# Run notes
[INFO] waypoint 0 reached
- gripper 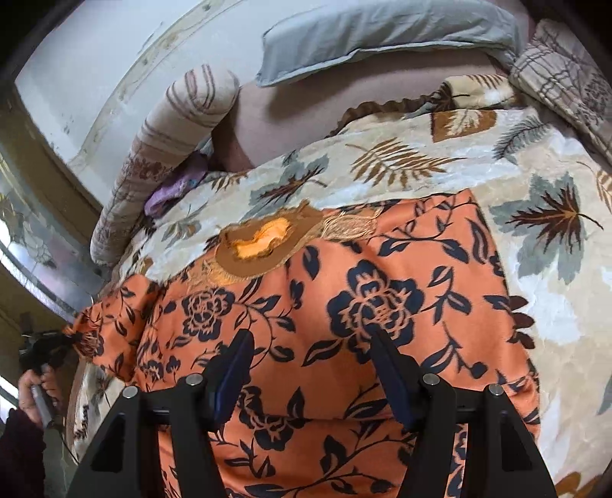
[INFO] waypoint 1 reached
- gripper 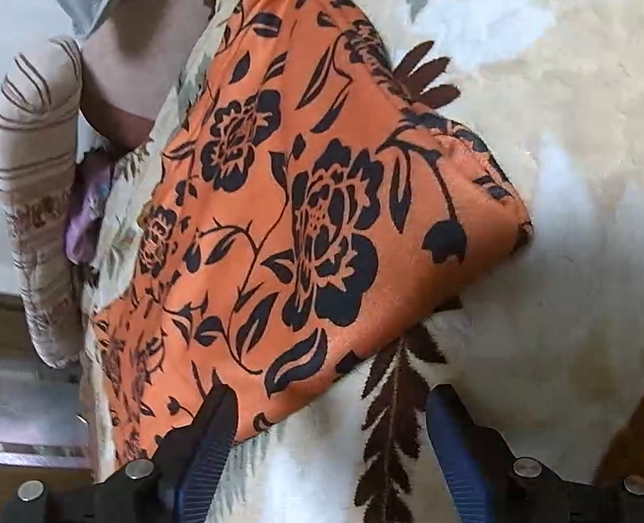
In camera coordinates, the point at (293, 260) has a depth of 171 mm.
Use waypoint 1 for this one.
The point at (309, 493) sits 156 mm from the camera.
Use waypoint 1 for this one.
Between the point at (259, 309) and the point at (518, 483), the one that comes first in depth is the point at (518, 483).
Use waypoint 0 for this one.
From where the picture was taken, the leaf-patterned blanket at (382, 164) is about 296 mm away.
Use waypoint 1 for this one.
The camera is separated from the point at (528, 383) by 97 mm.
